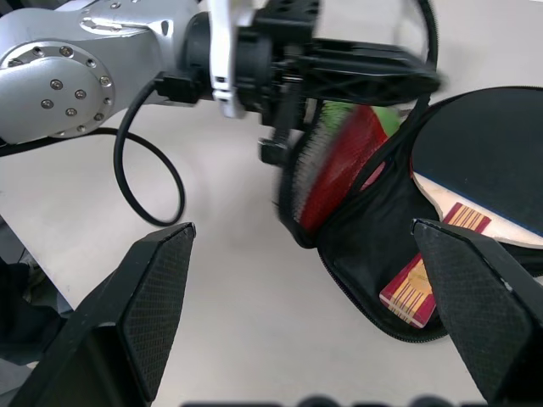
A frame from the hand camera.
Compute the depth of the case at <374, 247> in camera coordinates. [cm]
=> Approximately 26cm
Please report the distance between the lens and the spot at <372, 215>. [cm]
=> Approximately 27cm
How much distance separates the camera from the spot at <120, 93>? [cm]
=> Approximately 20cm
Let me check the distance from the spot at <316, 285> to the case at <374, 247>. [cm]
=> Approximately 5cm
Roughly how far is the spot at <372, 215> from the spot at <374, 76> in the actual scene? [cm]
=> Approximately 13cm
